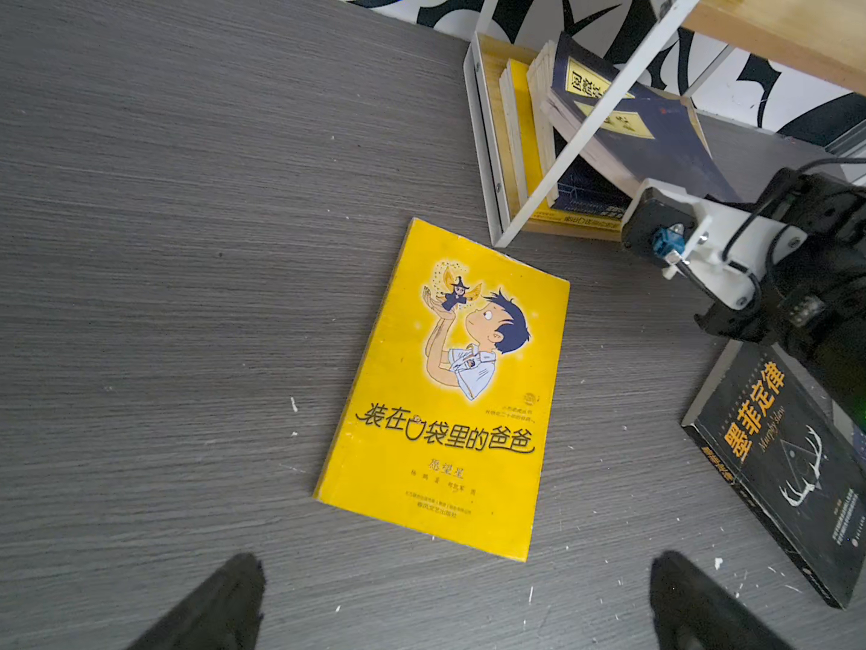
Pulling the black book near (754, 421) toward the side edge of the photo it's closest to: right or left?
right

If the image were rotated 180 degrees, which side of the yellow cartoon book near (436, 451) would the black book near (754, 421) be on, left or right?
left

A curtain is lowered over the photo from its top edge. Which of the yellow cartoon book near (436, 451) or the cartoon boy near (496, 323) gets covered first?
the cartoon boy

